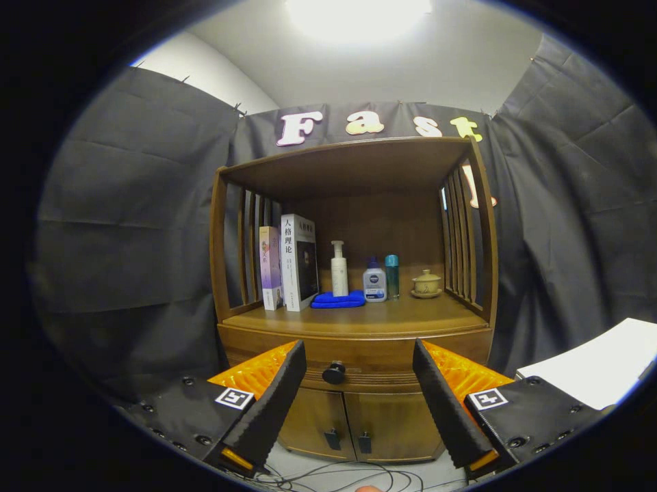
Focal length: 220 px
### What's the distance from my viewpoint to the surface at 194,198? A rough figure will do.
Around 0.96 m

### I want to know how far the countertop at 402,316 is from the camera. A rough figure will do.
Around 0.42 m

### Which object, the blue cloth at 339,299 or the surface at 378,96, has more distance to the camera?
The surface at 378,96

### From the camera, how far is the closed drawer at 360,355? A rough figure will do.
Around 0.33 m

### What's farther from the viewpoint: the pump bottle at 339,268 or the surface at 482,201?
The pump bottle at 339,268

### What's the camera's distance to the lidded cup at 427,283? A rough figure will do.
Around 0.54 m

